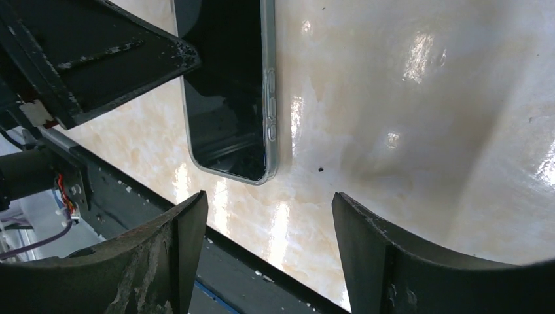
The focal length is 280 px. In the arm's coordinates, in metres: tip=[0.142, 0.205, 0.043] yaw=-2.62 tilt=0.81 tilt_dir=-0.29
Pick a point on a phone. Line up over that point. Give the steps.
Phone: at (228, 27)
Where the gripper would land: (303, 178)
Error right in the image ≈ -0.045 m
Error up in the image ≈ 0.087 m
Image right, in the arm's axes = (cos(yaw), sin(yaw)) = (cos(-2.62), sin(-2.62)) = (-0.867, -0.498)
Image up, in the arm's axes = (-sin(yaw), cos(yaw)) = (0.498, -0.867)
Move = error right * image right + error up * image up = -0.045 * (-0.867, -0.498) + 0.087 * (0.498, -0.867) = (0.082, -0.053) m
Target = tip + move = (0.142, 0.205) + (0.082, -0.053) = (0.224, 0.152) m
Distance to move = sqrt(0.082^2 + (-0.053)^2) = 0.098 m
Lined up already (within 0.02 m)? 0.098 >= 0.02, so no
